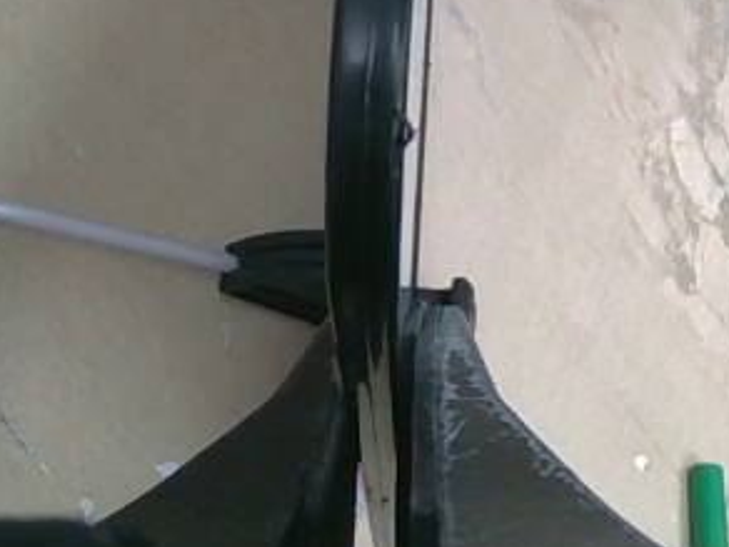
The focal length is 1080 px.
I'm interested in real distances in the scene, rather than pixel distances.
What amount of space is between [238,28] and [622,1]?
0.618 feet

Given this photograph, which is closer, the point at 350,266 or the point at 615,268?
the point at 350,266

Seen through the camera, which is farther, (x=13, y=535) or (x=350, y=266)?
(x=350, y=266)

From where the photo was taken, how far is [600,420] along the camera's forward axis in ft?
1.14

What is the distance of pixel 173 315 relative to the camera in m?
0.27

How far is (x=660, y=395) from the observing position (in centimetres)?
36.8

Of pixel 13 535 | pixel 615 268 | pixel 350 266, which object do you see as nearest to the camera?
pixel 13 535

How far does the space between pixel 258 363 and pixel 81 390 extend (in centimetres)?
4.7

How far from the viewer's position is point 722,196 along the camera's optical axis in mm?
425

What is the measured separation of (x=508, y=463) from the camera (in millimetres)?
95

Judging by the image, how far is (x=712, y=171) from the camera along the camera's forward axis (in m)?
0.43

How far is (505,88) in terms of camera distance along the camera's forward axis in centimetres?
36.9

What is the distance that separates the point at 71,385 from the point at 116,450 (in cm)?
1.8

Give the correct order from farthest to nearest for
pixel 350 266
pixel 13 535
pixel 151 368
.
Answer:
pixel 151 368
pixel 350 266
pixel 13 535

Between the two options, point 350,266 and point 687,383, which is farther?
point 687,383

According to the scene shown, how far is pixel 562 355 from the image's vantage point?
0.35 meters

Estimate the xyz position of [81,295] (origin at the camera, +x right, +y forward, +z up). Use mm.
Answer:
(-66, 262, -5)

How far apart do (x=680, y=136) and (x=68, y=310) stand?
262 mm

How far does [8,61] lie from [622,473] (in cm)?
22.1

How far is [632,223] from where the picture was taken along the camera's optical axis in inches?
15.23

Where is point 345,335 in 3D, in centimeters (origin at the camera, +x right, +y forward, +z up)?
(-0.1, 9.9, -0.5)

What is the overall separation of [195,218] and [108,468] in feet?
0.22

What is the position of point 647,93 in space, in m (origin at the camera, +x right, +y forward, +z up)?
(0.114, 0.417, 0.072)
